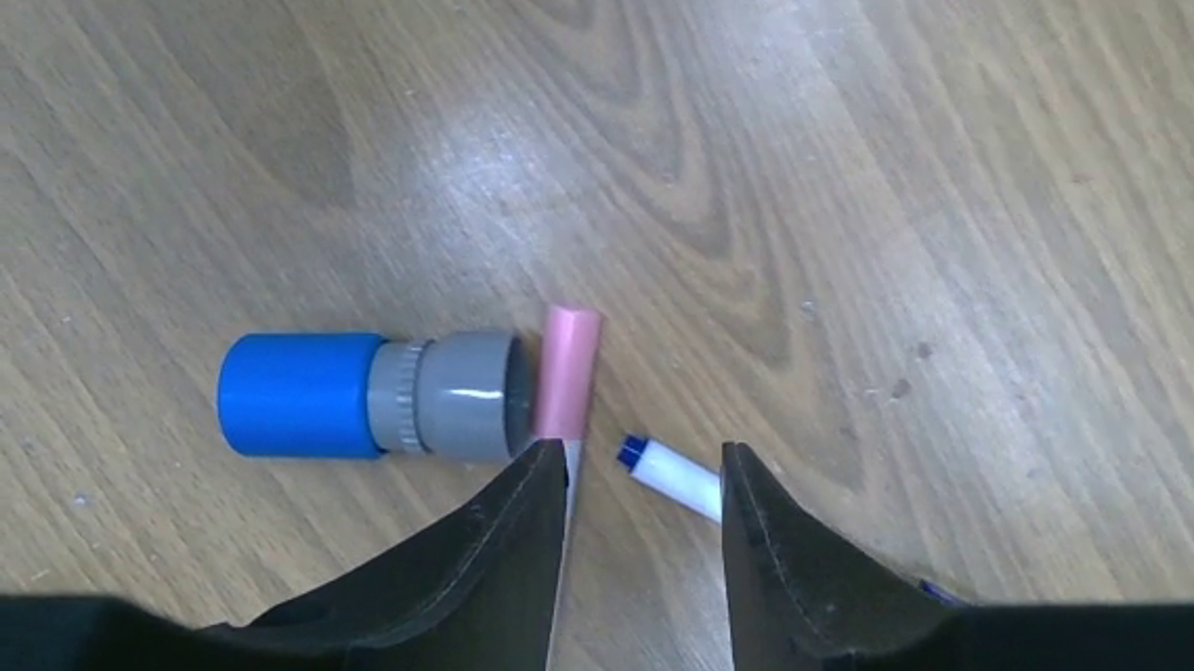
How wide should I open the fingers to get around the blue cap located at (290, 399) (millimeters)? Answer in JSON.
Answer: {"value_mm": 31}
